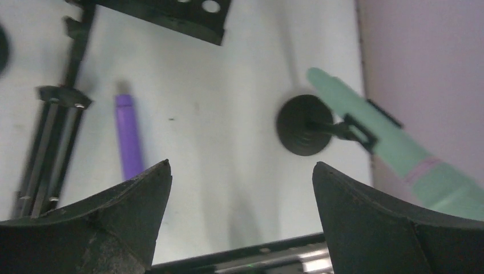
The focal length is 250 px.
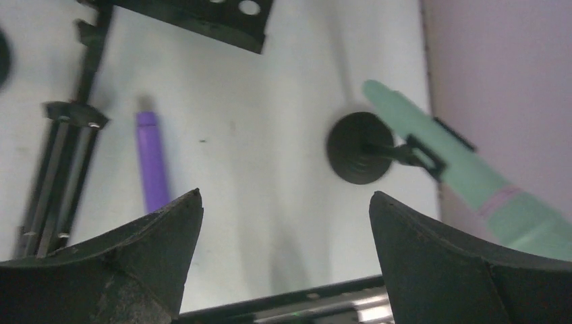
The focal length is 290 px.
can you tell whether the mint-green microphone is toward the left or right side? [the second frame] Right.
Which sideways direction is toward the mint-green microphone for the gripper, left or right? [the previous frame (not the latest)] Right.
